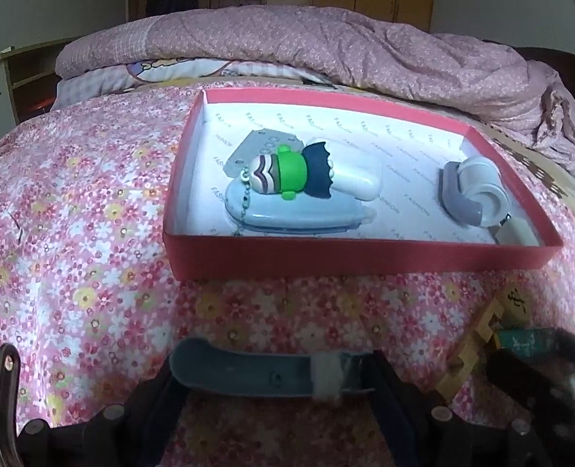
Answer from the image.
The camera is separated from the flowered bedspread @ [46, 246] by 140 millimetres.
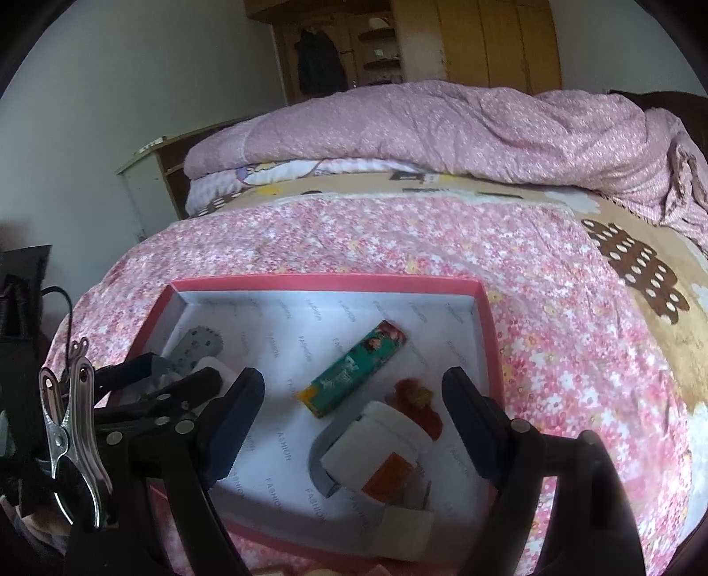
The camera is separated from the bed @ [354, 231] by 343 millimetres.
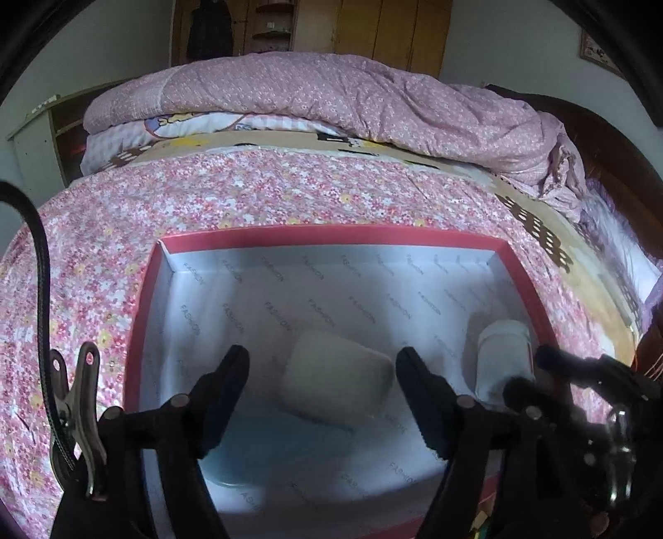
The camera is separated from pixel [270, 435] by 111 millimetres.
